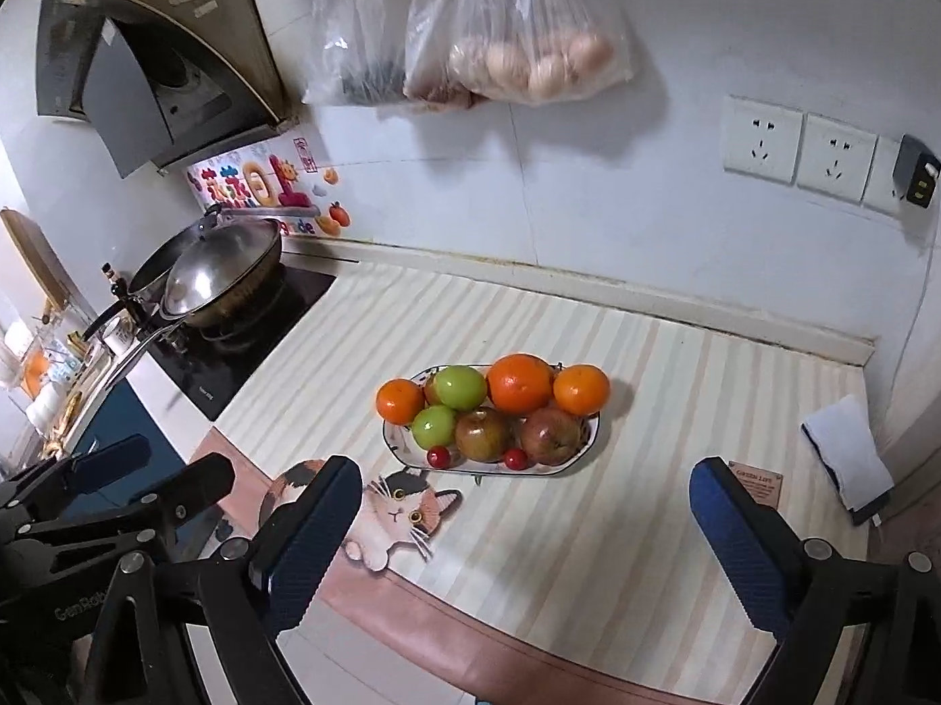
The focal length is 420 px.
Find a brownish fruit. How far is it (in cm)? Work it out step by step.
Location: (551, 434)
Opposite edges: (523, 423), (578, 451)
Size in pixels = √((578 − 523)² + (451 − 423)²) = 62 px
Real size ≈ 6.9 cm
Depth = focal length × real size ÷ size in pixels = 420 × 6.9 ÷ 62 = 46.7 cm
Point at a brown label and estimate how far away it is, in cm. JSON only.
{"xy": [761, 483], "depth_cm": 41.7}
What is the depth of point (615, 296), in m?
0.63
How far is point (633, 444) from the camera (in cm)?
48.6
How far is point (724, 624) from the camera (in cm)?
32.0
